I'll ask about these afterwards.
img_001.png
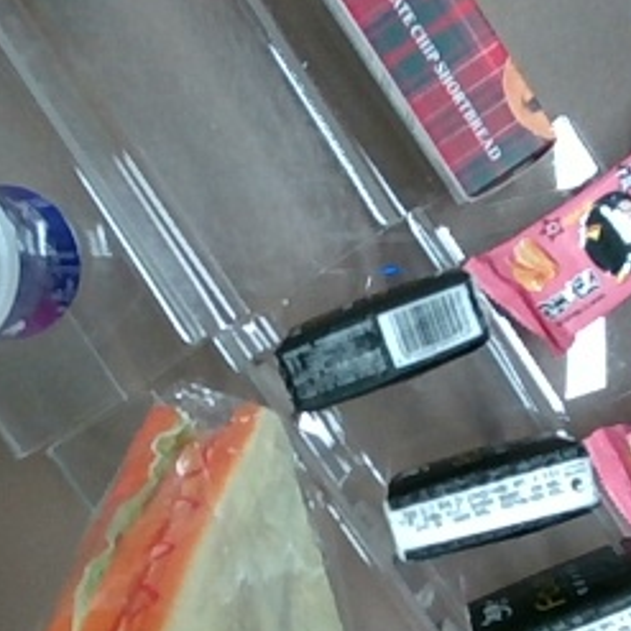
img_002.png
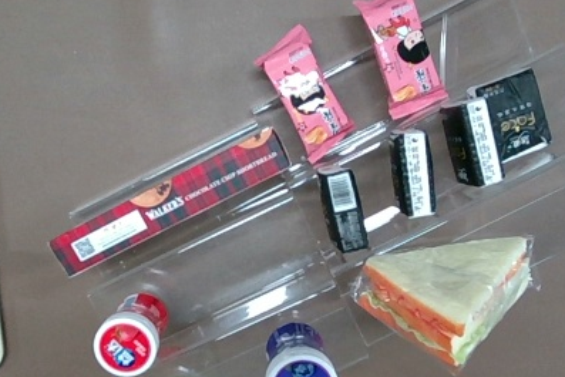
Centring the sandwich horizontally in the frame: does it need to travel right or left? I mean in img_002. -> left
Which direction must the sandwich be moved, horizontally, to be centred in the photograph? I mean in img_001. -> right
